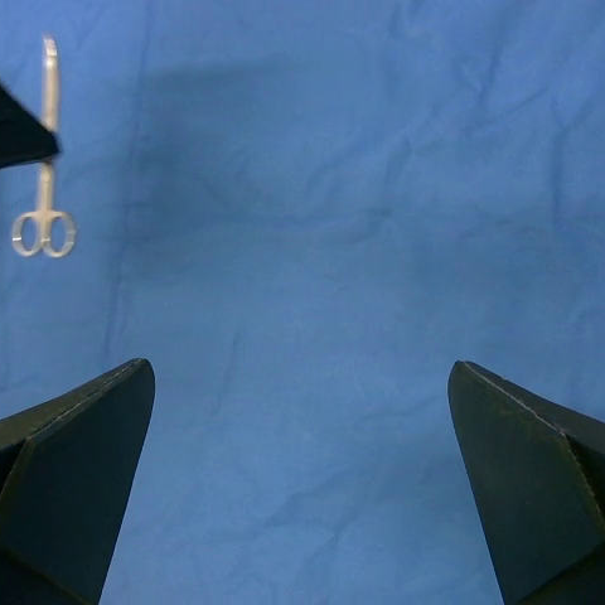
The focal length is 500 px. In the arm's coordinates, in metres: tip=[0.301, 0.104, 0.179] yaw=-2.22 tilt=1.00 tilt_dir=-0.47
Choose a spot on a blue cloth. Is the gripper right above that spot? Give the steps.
Blue cloth: pixel (333, 201)
Spot straight below the gripper: (370, 358)
Gap right in the image ~ -0.023 m
Gap up in the image ~ 0.105 m
Image right, in the arm's axes = (cos(yaw), sin(yaw)) = (cos(-2.22), sin(-2.22)) = (-0.605, -0.797)
Image up, in the arm's axes = (-sin(yaw), cos(yaw)) = (0.797, -0.605)
Move = gap right * image right + gap up * image up = -0.023 * (-0.605, -0.797) + 0.105 * (0.797, -0.605) = (0.098, -0.045) m
Goal = tip + move = (0.301, 0.104) + (0.098, -0.045) = (0.399, 0.059) m
Length of the move = sqrt(0.098**2 + (-0.045)**2) = 0.108 m
Lined up (within 0.02 m)? 0.108 >= 0.02, so no
